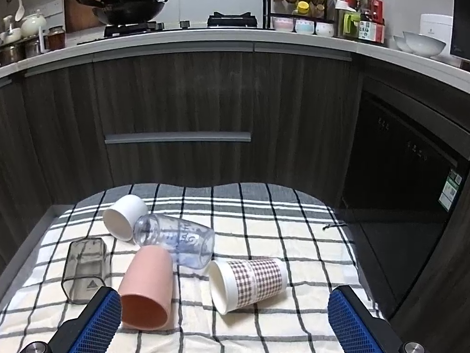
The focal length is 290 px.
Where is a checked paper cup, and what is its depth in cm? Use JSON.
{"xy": [247, 282], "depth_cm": 35.4}
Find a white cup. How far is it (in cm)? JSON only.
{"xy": [124, 217], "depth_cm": 46.5}
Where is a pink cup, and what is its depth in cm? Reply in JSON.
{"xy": [145, 291], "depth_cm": 32.3}
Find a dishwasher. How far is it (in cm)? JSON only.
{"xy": [407, 189], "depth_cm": 66.0}
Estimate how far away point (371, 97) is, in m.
0.82
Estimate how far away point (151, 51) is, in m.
0.88
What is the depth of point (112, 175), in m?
1.18
